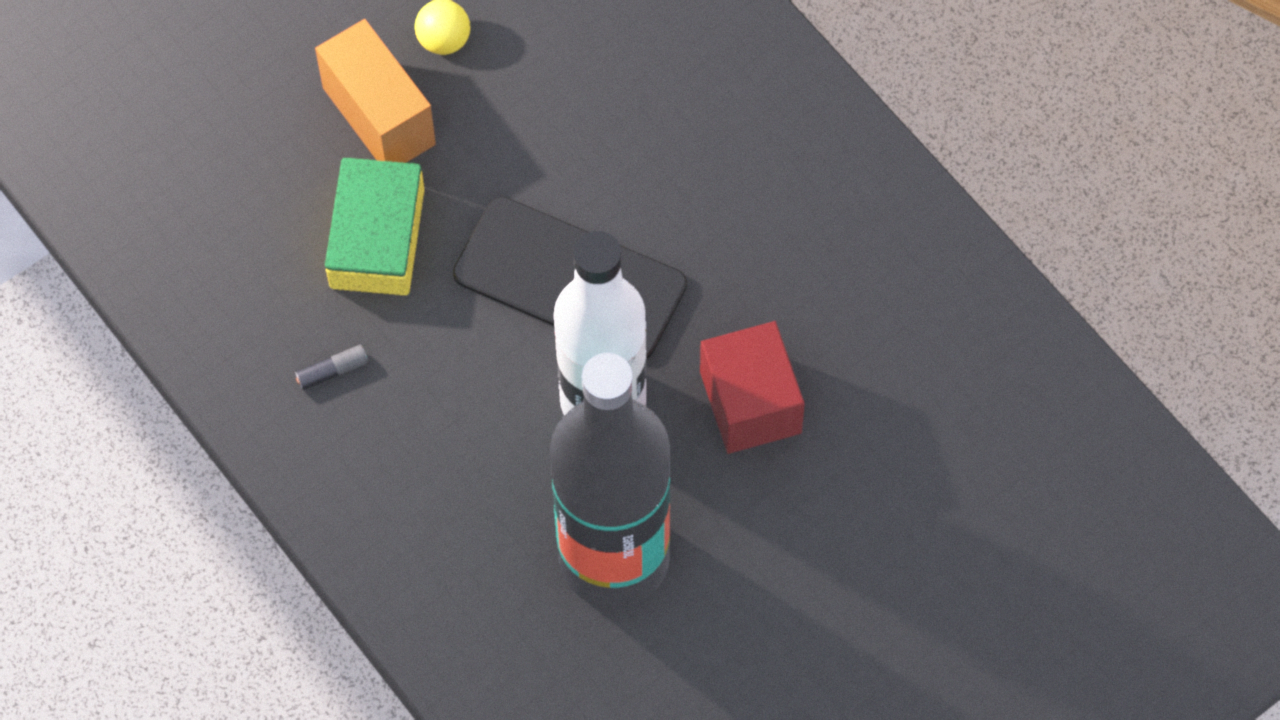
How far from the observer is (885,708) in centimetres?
217.5

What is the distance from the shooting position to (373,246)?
2.281 metres

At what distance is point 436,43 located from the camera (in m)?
2.359

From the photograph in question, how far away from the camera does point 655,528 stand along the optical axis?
2.107m

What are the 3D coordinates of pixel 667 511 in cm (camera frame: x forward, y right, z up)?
(211.8, 1.8, -9.9)

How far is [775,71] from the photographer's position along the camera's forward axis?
2.379 meters

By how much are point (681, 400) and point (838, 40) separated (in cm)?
104.0

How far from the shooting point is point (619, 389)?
1.944 metres

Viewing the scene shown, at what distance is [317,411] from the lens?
7.442 ft

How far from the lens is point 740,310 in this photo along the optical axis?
90.49 inches

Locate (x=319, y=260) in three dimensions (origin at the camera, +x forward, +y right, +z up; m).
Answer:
(2.317, -0.229, 0.071)

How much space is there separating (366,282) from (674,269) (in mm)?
218

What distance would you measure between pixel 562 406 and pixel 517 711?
22.2 centimetres

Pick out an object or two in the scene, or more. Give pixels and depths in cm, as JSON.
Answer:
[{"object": "phone", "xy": [540, 265], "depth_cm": 230.5}, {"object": "ball", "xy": [442, 27], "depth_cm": 235.3}]

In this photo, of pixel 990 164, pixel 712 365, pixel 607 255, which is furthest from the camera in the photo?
pixel 990 164

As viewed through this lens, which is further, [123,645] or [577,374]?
[123,645]

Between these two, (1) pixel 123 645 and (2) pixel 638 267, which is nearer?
(2) pixel 638 267

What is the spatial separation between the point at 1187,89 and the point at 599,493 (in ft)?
4.445
